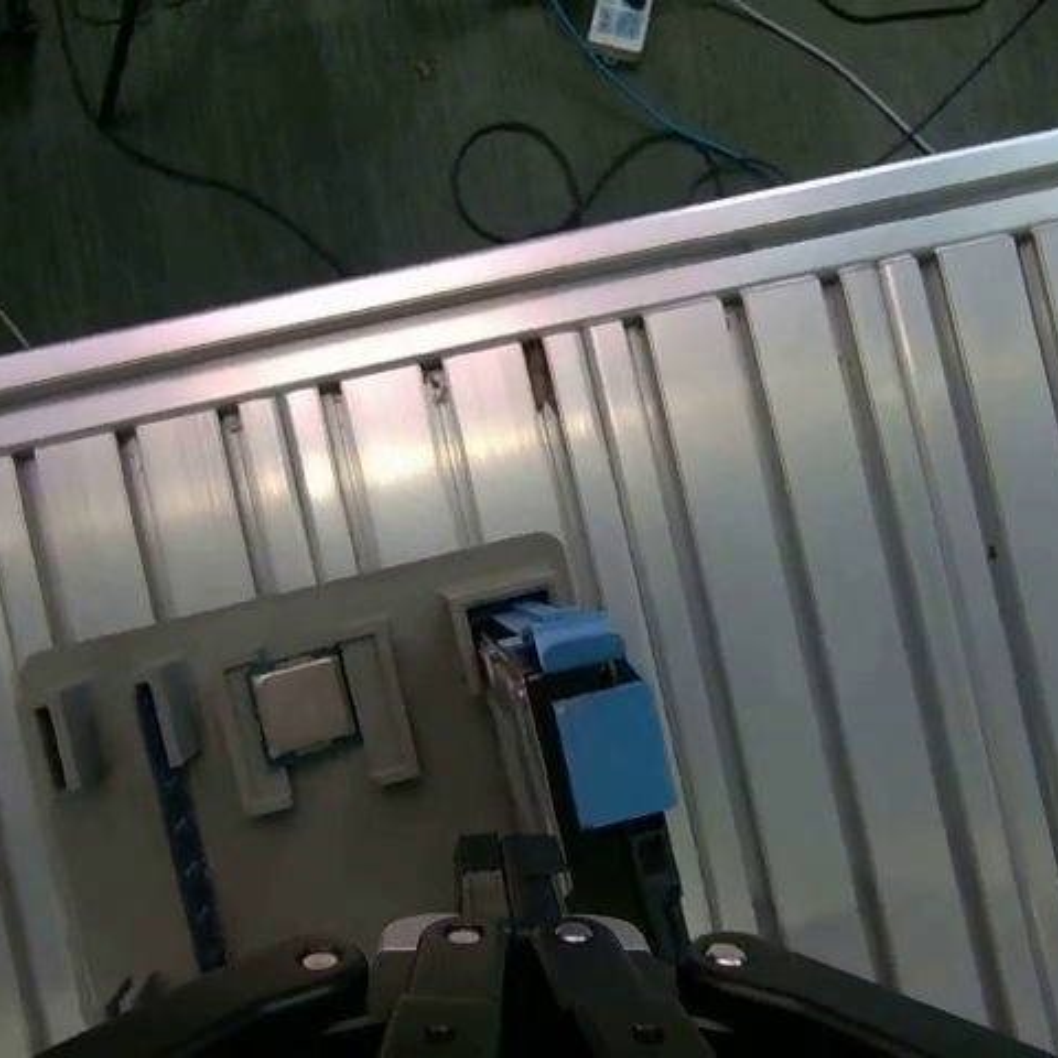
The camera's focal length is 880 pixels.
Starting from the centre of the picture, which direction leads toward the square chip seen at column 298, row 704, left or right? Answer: Left
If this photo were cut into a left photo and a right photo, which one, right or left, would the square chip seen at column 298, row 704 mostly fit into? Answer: Left
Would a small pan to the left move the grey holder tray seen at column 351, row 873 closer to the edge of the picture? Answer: No
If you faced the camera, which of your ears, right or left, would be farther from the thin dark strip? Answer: Left
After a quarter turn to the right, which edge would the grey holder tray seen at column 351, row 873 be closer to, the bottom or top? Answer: Top
